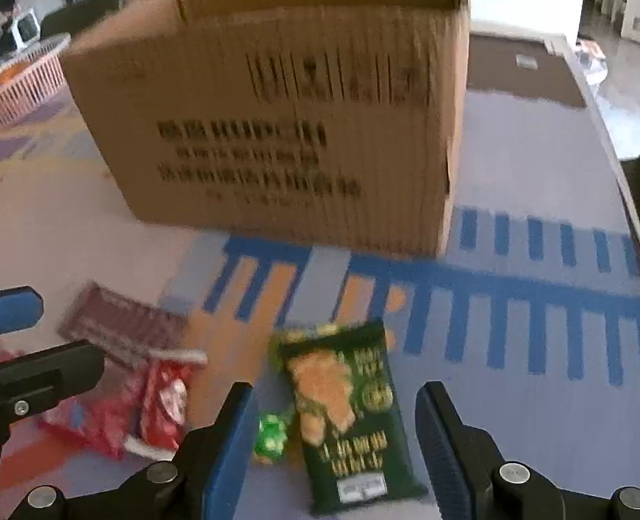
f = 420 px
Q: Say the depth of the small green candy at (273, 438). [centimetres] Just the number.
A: 17.5
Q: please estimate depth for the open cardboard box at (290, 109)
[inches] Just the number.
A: 7.5
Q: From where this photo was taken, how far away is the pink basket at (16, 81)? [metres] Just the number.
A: 0.512
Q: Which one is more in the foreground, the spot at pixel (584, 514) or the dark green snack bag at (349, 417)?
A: spot at pixel (584, 514)
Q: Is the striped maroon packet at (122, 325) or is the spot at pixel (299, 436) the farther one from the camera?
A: striped maroon packet at (122, 325)
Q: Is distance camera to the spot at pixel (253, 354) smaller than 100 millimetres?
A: No.
